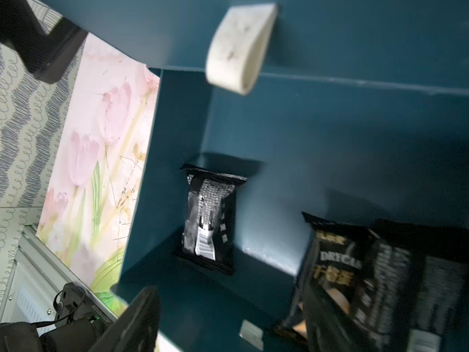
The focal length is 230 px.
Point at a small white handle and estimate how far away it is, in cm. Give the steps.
Pixel: (240, 40)
Opposite edges: (213, 36), (266, 51)
Apparent span = √((266 − 213)² + (51 − 36)²) = 55 px
True span ≈ 1.5 cm
Depth = focal length × true span / apparent span = 230 × 1.5 / 55 = 6.3 cm
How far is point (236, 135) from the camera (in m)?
0.200
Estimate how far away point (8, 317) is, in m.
0.474
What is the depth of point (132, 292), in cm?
17.6
